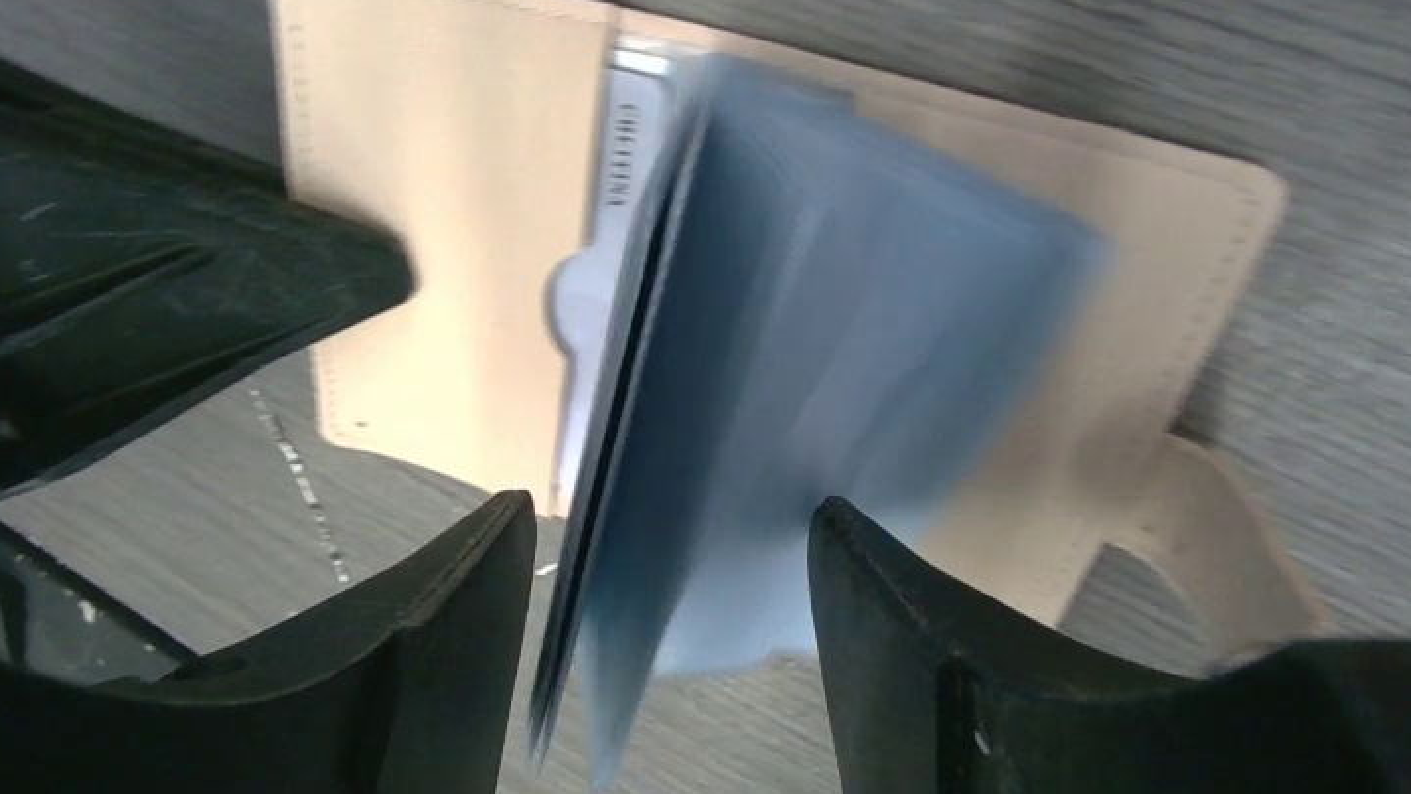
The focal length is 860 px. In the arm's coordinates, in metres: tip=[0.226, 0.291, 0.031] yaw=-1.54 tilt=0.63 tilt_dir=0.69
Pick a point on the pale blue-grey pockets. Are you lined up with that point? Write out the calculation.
Pale blue-grey pockets: pixel (804, 423)
Where the gripper would land if lowered straight down: (669, 510)
Gap right in the picture ≈ 0.021 m
Gap up in the picture ≈ 0.016 m
Picture right, in the arm's axes = (cos(yaw), sin(yaw)) = (cos(-1.54), sin(-1.54)) = (0.031, -1.000)
Picture up, in the arm's axes = (-sin(yaw), cos(yaw)) = (1.000, 0.031)
Move = gap right × picture right + gap up × picture up = 0.021 × (0.031, -1.000) + 0.016 × (1.000, 0.031) = (0.017, -0.021) m
Target = tip + move = (0.226, 0.291) + (0.017, -0.021) = (0.243, 0.270) m
Distance to move = √(0.017² + (-0.021)²) = 0.027 m
Lined up (within 0.02 m)? 0.027 ≥ 0.02, so no
